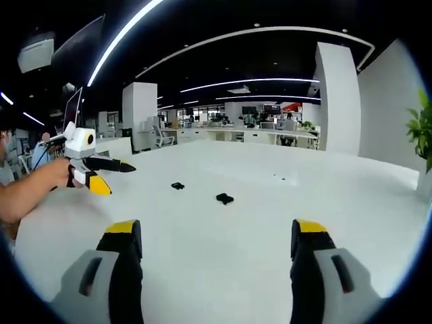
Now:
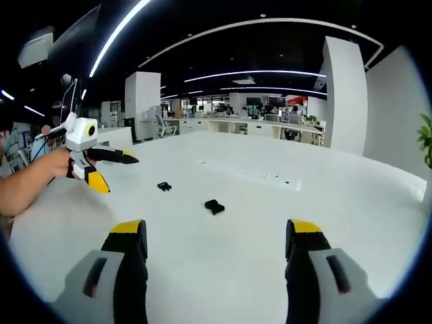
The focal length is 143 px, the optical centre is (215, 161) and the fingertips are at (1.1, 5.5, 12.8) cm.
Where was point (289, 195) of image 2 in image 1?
[290, 193]
